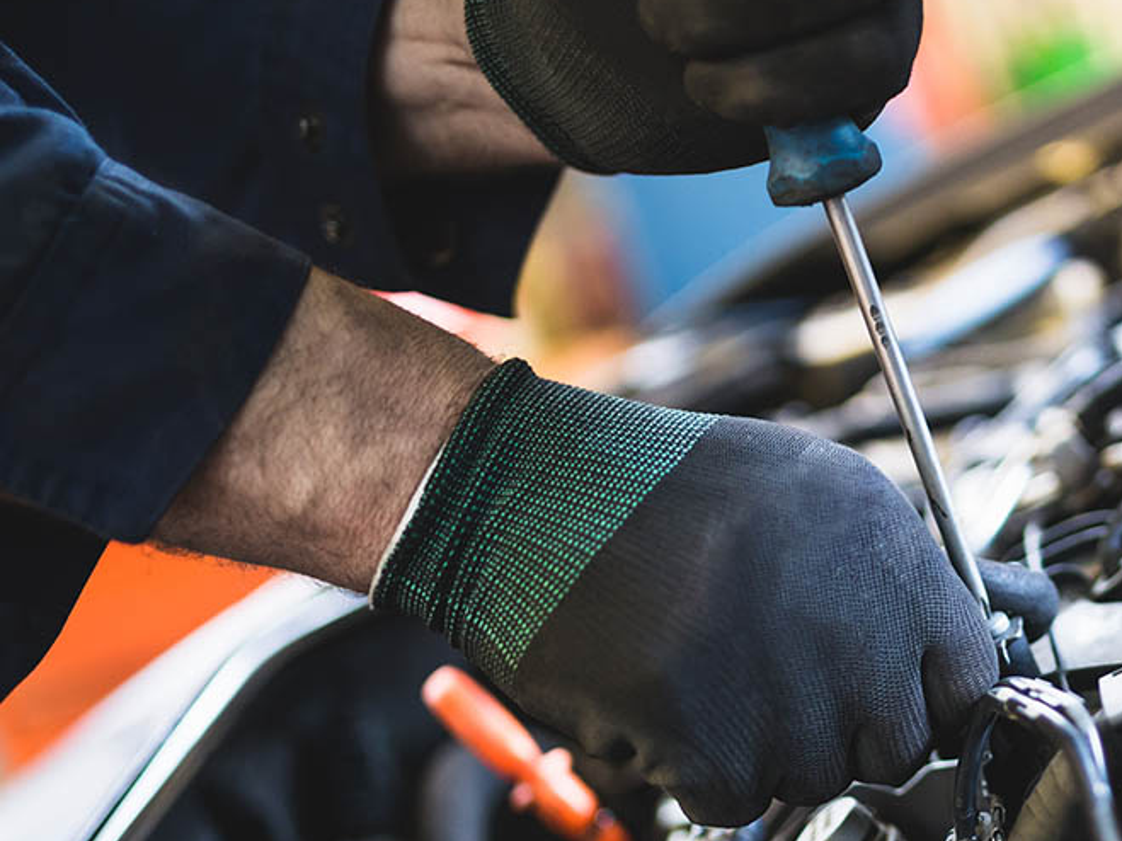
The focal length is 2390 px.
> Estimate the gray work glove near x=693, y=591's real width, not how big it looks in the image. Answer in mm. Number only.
96
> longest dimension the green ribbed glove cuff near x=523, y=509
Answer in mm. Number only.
82
